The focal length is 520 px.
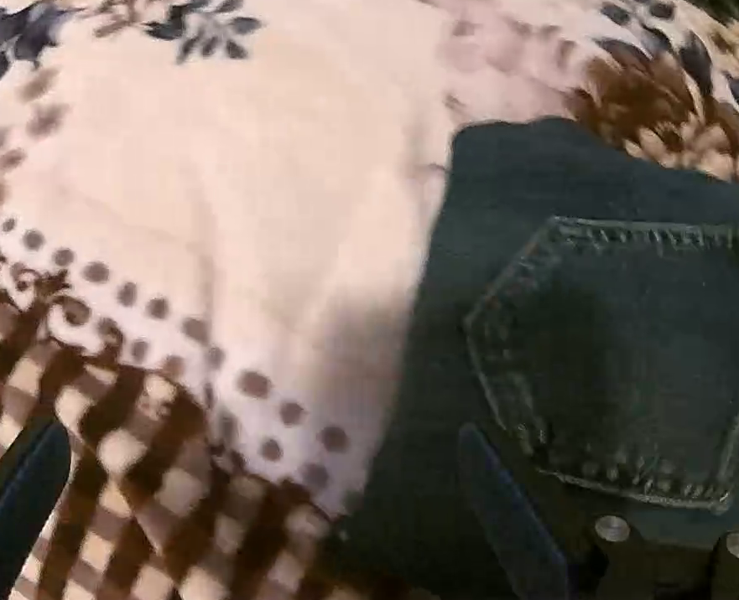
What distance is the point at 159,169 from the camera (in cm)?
22.6

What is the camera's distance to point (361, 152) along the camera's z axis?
0.231 m

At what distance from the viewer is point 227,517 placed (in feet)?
0.611

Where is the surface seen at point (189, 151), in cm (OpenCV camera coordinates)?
(-8.5, -7.2, 22.9)

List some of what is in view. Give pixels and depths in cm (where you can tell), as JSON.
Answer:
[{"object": "floral blanket", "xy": [224, 142], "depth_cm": 23.0}, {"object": "dark blue jeans", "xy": [643, 343]}]

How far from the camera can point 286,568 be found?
182 millimetres

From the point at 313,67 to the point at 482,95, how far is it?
88mm

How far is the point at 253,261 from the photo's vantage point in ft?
0.707

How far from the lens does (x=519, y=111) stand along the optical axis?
0.800 ft

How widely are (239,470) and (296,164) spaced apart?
0.137m

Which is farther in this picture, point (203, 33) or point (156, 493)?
point (203, 33)

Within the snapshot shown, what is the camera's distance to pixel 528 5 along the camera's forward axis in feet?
0.873

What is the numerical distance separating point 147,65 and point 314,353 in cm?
18.5

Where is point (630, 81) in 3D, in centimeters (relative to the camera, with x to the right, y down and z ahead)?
(16.1, -12.3, 25.7)

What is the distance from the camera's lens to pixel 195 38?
249 mm

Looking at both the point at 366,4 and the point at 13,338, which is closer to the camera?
the point at 13,338

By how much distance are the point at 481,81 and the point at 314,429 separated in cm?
18.8
